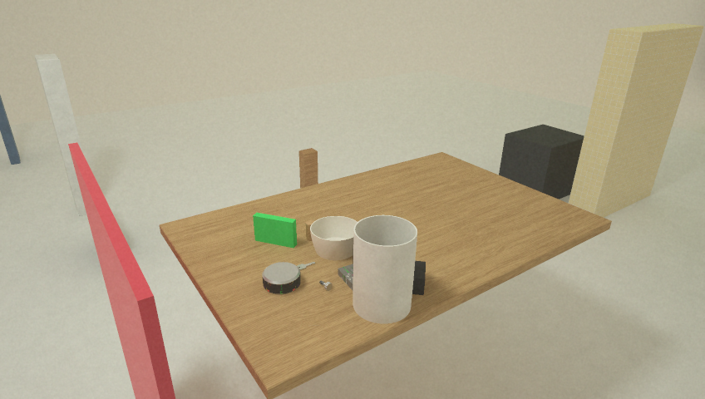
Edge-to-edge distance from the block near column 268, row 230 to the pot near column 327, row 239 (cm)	4.1 cm
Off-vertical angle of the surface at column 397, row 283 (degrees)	0°
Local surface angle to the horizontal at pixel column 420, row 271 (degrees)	0°
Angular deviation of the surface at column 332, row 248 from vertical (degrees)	9°
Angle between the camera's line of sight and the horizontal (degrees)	26°
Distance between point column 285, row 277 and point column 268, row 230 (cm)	21.3 cm
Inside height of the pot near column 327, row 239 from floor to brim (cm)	5.8 cm
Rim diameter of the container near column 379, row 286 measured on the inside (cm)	12.1 cm
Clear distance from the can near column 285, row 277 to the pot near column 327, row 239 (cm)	8.9 cm
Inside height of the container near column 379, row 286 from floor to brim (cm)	18.1 cm
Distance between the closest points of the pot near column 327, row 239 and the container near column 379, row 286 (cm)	11.9 cm
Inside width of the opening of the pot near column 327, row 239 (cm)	12.4 cm
